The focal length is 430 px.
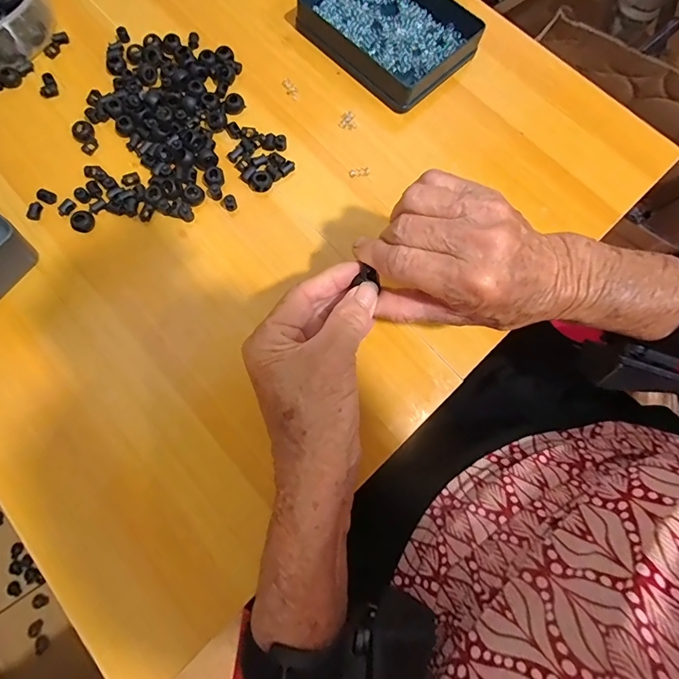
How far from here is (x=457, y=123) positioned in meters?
0.37

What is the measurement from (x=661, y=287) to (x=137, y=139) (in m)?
0.40

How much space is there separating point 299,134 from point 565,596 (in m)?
0.36

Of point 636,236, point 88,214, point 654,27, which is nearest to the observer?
point 88,214

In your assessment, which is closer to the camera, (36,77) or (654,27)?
(36,77)

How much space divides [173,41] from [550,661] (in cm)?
51.2

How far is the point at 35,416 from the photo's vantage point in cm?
30.5

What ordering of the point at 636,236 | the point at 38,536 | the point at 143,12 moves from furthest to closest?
the point at 636,236
the point at 143,12
the point at 38,536

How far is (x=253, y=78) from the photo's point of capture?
1.202 ft

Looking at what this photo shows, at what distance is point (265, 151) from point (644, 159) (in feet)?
1.11

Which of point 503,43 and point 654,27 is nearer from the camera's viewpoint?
point 503,43

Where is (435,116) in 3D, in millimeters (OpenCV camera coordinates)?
(87, -206, 373)

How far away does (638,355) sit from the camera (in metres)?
0.31

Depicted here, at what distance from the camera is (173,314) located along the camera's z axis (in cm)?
32.5

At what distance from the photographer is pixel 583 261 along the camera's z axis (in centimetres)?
26.8

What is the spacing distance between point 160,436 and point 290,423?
0.13 meters

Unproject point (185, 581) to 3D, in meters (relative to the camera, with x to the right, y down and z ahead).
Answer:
(-0.102, 0.152, 0.297)

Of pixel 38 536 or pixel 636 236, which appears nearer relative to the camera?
pixel 38 536

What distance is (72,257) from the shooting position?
0.33 meters

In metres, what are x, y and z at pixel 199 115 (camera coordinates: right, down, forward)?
(-0.125, -0.201, 0.345)

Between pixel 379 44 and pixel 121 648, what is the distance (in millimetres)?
507

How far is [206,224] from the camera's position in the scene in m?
0.34

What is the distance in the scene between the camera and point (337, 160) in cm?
36.0
